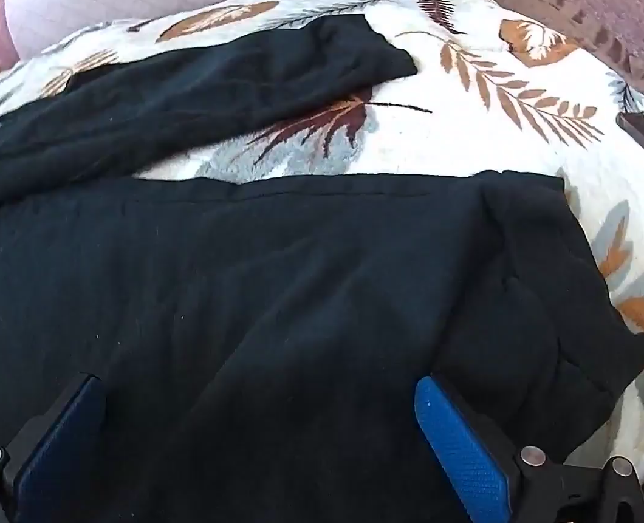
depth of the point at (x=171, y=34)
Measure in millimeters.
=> 331 millimeters.
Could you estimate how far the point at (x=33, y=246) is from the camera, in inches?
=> 5.5 inches.
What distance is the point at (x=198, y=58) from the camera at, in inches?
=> 10.3 inches.
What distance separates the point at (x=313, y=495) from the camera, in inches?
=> 3.6 inches.
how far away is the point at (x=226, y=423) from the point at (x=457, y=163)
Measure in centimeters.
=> 15.7 centimeters.
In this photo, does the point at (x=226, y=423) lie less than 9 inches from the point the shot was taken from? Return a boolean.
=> True
